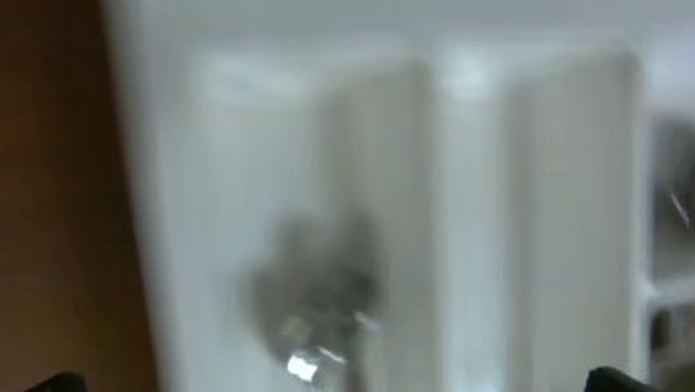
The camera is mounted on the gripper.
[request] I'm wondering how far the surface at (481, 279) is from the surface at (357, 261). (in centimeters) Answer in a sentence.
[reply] The direct distance between the surface at (357, 261) and the surface at (481, 279) works out to 6.0 cm.
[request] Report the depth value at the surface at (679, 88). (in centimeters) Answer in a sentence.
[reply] The distance between the lens and the surface at (679, 88) is 24.6 cm.
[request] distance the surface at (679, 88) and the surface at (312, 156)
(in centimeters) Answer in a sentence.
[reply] Measured point to point, the surface at (679, 88) and the surface at (312, 156) are 17.8 cm apart.
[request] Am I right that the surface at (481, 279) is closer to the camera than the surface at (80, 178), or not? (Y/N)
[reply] N
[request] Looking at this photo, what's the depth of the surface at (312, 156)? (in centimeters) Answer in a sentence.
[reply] The z-distance from the camera to the surface at (312, 156) is 20.5 cm.
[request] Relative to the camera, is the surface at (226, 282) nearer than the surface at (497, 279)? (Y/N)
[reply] Y
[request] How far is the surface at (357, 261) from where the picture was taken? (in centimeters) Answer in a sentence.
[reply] The estimated depth of the surface at (357, 261) from the camera is 21.4 cm.
